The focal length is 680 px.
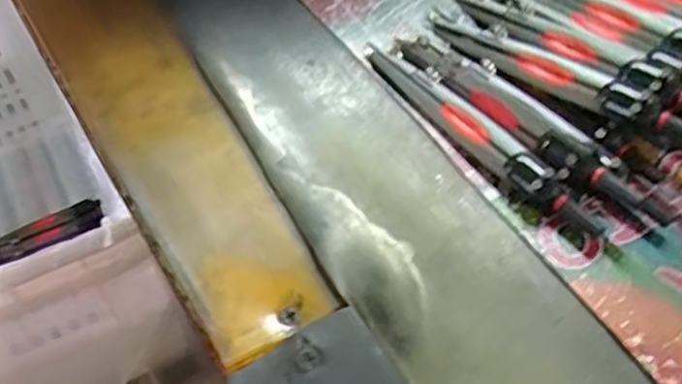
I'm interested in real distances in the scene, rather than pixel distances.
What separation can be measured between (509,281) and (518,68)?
9.6 centimetres

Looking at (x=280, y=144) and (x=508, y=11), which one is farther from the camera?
(x=508, y=11)

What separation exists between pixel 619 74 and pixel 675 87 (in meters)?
0.022

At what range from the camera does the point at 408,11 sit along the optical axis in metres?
0.328

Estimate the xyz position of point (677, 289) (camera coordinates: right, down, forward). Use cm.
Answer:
(11.8, 3.4, 23.7)

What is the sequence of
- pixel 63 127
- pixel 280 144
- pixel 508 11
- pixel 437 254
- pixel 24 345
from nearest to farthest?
pixel 437 254, pixel 280 144, pixel 508 11, pixel 24 345, pixel 63 127

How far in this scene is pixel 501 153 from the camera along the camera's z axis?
0.865 feet

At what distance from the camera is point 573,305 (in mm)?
235

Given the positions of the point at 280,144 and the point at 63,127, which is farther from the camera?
the point at 63,127

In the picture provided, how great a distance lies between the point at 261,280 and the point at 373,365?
0.053 meters

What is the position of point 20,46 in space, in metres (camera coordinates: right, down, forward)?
(-0.310, -0.141, 0.657)

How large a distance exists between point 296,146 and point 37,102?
0.511m

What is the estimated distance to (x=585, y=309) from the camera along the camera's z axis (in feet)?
0.766

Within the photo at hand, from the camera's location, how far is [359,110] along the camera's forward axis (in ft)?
0.952

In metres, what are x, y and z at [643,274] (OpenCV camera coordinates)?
(0.108, 0.030, 0.241)

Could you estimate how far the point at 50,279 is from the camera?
1.290 ft

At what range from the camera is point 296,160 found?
0.878ft

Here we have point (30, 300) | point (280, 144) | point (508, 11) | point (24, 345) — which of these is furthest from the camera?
point (24, 345)

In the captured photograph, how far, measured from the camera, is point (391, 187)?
263 millimetres

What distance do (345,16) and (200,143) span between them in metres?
0.102

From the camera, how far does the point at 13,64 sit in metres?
0.627

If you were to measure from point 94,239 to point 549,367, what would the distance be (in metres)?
0.274
